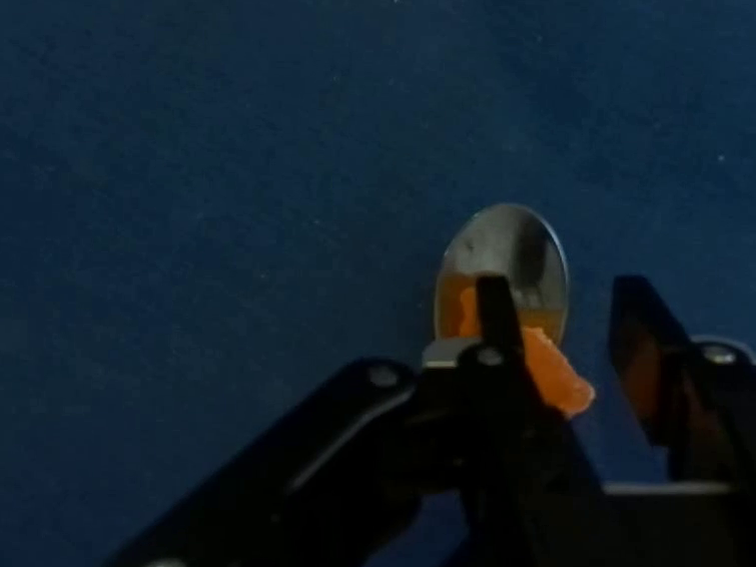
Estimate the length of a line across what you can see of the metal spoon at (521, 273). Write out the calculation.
True size ≈ 3.2 cm
Opposite edges: (441, 270), (567, 275)
Apparent size = √((567 − 441)² + (275 − 270)²) = 126 px
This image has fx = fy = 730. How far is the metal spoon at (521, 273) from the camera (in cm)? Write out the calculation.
Distance = focal length × true size ÷ apparent size = 730 × 3.2 ÷ 126 = 18.5 cm
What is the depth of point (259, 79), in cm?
19.4
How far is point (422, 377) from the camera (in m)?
0.13
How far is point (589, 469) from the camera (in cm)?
9.2
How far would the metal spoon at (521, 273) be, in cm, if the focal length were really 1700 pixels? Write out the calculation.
Distance = focal length × true size ÷ apparent size = 1700 × 3.2 ÷ 126 = 43.2 cm
